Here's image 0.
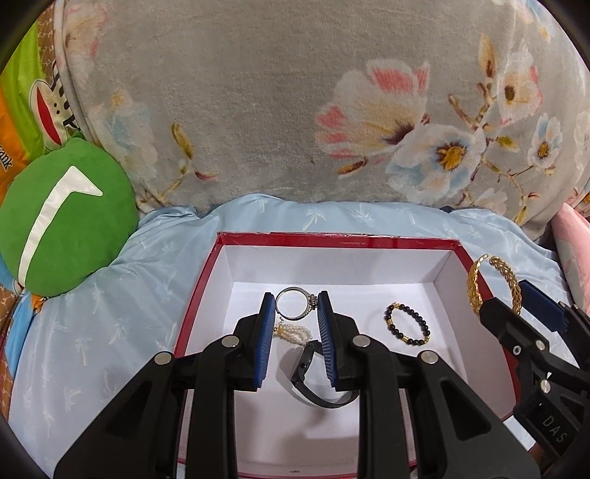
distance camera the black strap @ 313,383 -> 20.7 cm
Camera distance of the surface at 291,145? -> 33.9 cm
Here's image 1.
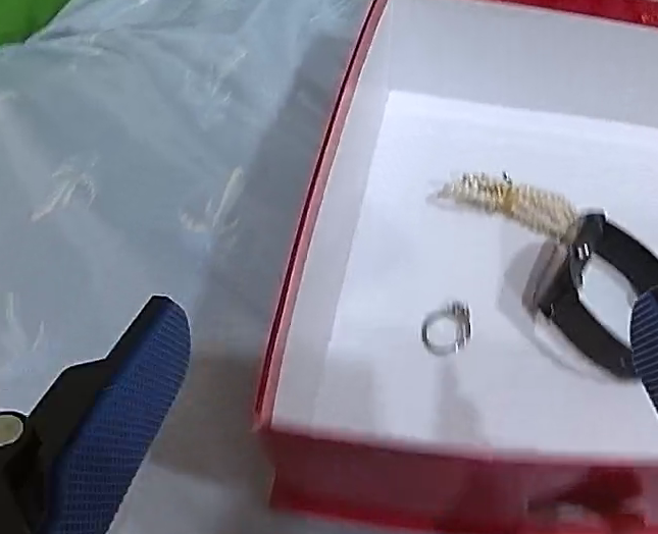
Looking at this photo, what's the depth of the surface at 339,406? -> 25.6 cm
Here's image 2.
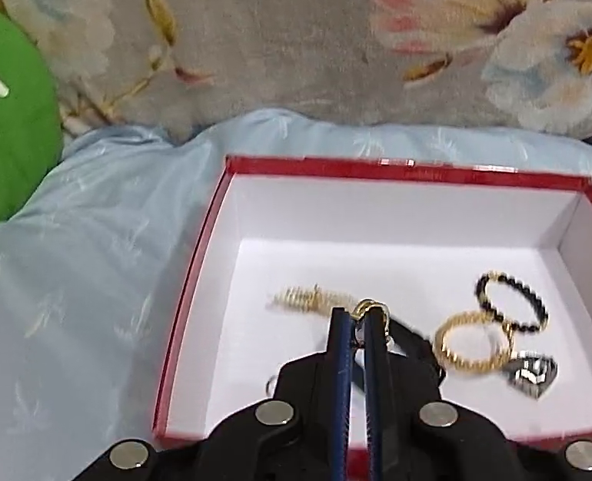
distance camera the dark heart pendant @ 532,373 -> 31.0 cm
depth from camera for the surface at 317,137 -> 49.2 cm
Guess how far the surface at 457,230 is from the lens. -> 41.3 cm
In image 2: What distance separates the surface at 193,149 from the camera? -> 50.5 cm
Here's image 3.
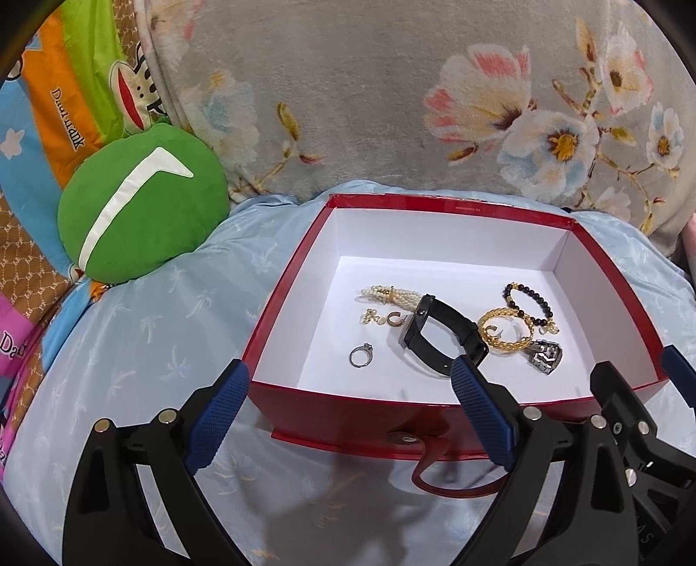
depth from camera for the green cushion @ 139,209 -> 33.9 cm
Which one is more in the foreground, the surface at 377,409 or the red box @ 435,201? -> The surface at 377,409
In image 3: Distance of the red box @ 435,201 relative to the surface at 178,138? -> 47.7 cm
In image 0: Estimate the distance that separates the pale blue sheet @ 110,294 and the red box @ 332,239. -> 35.5 cm
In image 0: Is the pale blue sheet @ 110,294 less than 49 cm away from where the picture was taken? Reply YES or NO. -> YES
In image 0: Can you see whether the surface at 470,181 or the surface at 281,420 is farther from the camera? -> The surface at 470,181
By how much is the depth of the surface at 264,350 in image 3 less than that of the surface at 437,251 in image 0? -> 11.4 cm
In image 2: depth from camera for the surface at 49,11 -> 43.6 cm
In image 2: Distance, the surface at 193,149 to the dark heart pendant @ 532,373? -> 39.9 cm
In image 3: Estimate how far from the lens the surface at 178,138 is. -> 38.5 cm
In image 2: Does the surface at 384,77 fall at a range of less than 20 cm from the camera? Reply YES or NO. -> NO
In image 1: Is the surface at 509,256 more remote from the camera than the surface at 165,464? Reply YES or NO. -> YES
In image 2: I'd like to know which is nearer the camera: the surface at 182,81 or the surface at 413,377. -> The surface at 413,377
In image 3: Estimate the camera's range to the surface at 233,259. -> 35.5 cm
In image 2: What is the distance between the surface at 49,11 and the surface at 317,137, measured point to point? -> 34.4 cm
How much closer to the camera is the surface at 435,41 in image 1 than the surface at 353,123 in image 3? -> 4.8 cm
